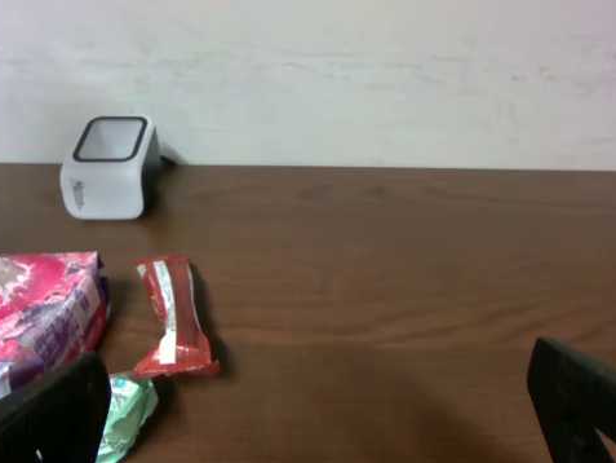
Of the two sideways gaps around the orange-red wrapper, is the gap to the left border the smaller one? yes
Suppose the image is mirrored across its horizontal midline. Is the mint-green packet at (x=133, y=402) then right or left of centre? left
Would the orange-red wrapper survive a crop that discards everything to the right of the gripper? yes
